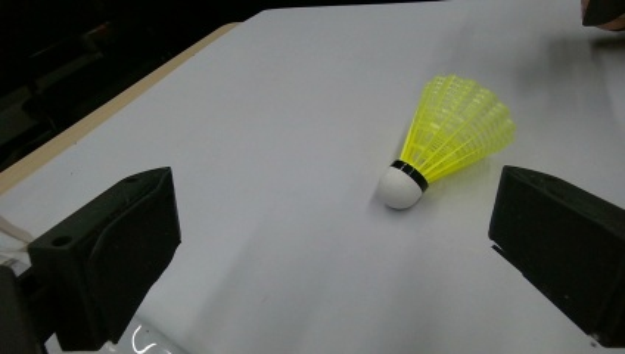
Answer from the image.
### Where in the image can you see a shuttlecock?
(445, 139)

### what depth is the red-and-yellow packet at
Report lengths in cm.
Red-and-yellow packet not found

